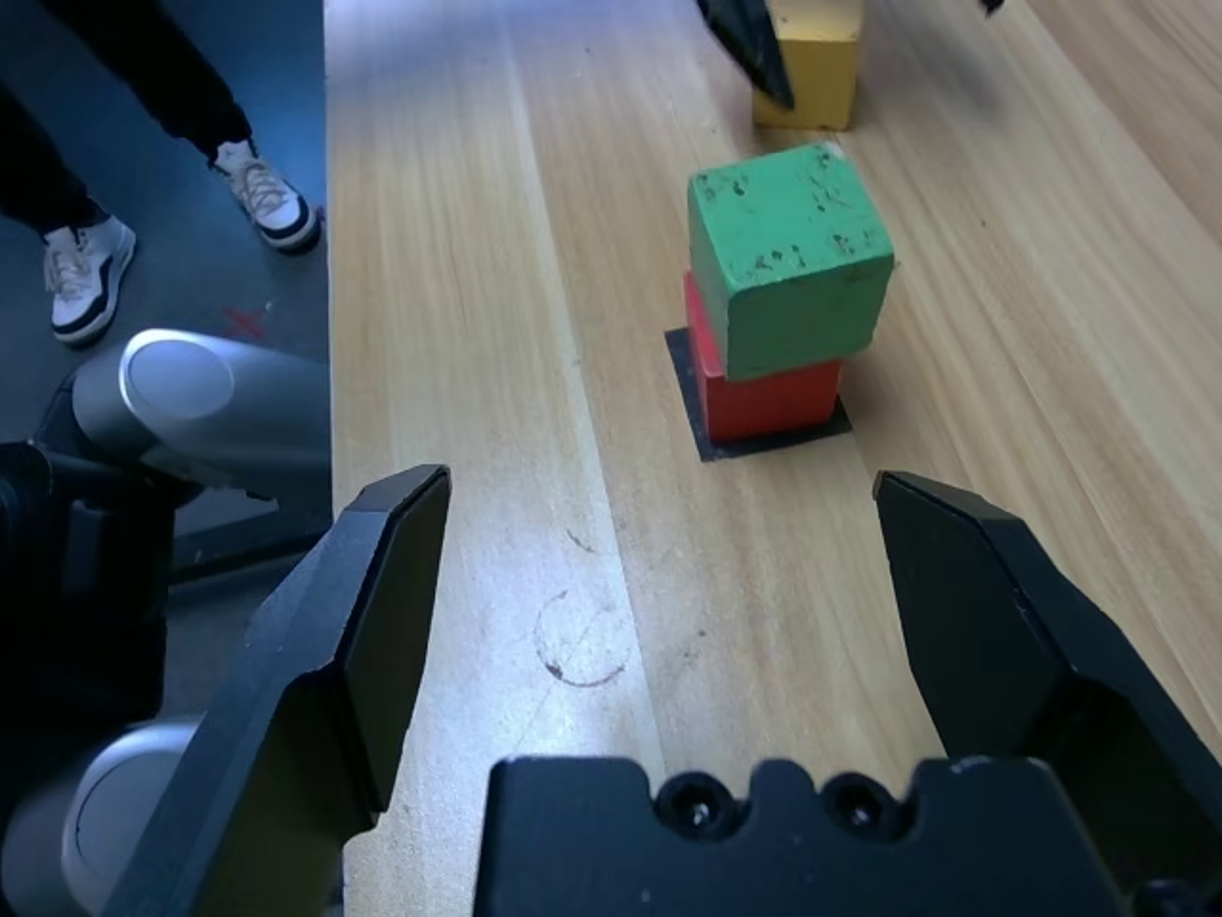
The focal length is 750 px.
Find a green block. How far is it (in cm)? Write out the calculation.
Pixel: (791, 243)
Endpoints: (767, 157), (818, 361)
Size in the image = sqrt((818 - 767)^2 + (361 - 157)^2) = 210 px
Physical size ≈ 5.4 cm
Depth = focal length * physical size / size in the image = 750 * 5.4 / 210 = 19.3 cm
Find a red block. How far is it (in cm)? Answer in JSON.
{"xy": [795, 400], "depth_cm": 22.3}
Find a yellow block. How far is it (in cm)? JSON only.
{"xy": [816, 29], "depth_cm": 27.0}
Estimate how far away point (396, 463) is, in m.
0.26
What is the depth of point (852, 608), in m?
0.21
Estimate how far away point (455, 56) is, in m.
0.36
